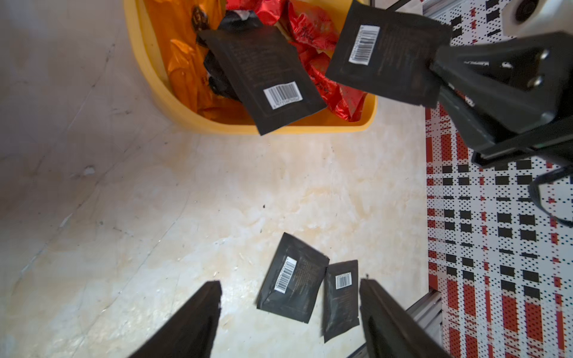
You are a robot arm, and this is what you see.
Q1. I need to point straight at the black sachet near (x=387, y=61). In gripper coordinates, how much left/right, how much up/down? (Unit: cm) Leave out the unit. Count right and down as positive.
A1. [8.2, -9.3]

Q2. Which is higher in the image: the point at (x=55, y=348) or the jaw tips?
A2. the jaw tips

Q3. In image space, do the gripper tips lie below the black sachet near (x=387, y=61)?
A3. yes

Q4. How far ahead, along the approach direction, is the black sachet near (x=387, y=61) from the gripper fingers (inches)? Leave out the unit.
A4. 5.1

